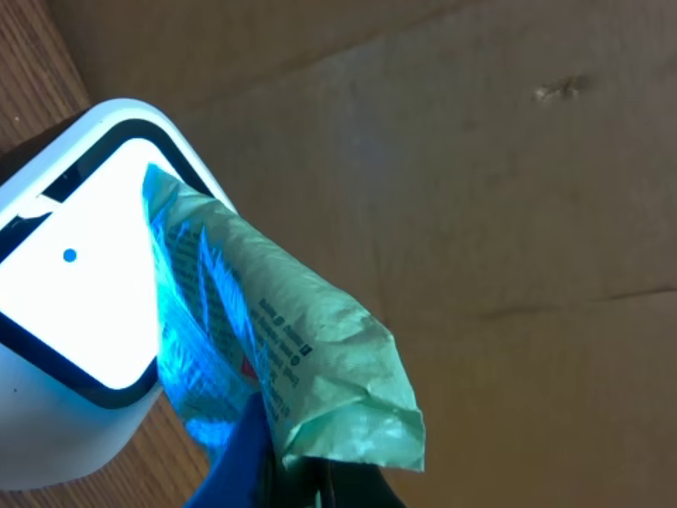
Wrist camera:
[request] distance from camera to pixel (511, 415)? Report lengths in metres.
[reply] About 0.250 metres.
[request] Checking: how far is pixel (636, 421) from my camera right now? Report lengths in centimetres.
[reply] About 23.1 centimetres.
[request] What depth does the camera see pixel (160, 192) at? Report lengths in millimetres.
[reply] About 126 millimetres.
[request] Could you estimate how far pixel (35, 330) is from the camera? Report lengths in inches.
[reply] About 5.0 inches.
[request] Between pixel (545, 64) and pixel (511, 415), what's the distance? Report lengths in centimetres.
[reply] About 17.5 centimetres.
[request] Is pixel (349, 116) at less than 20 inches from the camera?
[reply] Yes.
